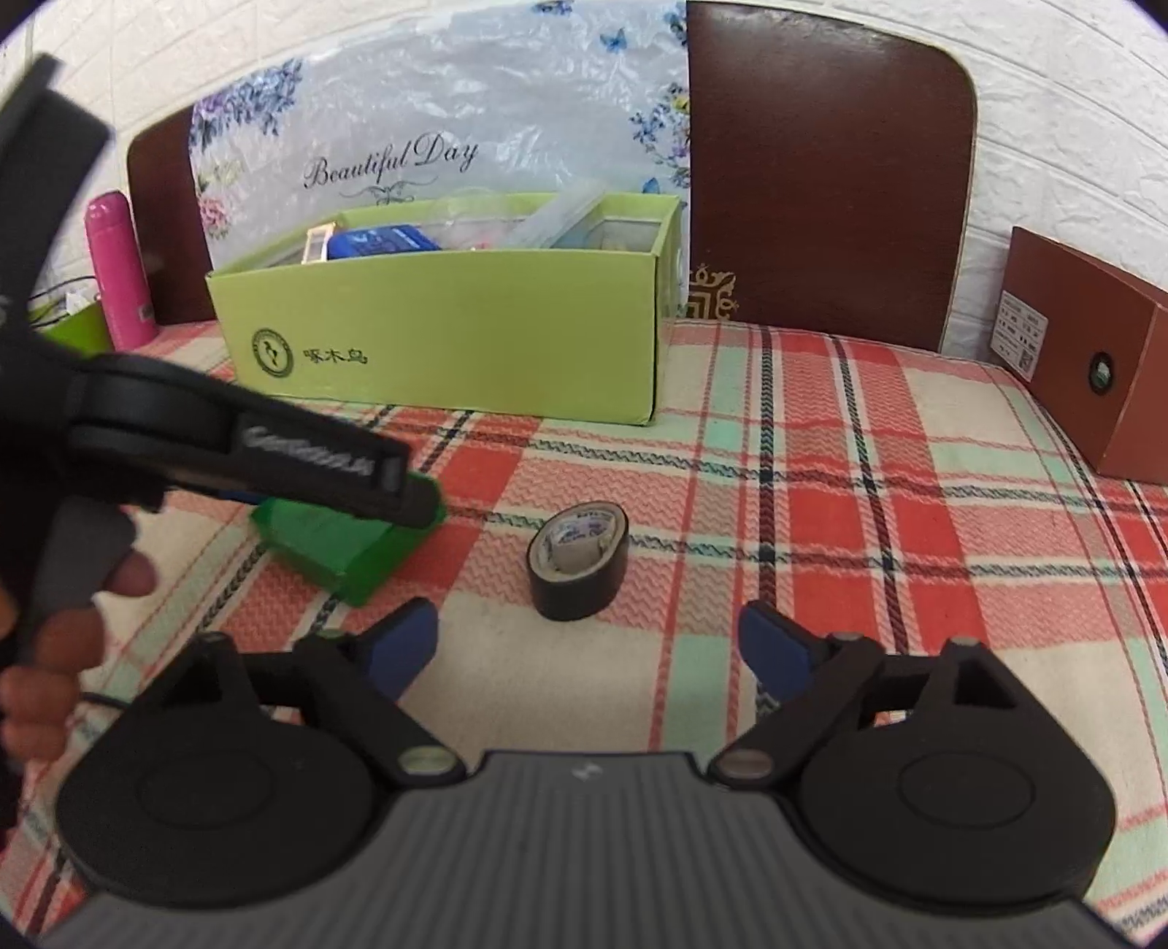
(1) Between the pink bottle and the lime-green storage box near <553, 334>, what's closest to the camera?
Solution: lime-green storage box
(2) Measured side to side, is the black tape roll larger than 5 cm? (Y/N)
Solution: N
